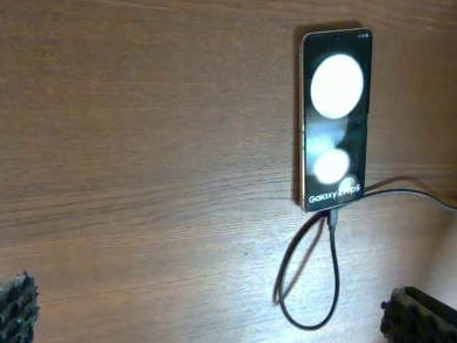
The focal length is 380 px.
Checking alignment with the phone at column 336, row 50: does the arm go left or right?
right
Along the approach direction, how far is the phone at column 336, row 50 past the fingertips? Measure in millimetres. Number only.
263
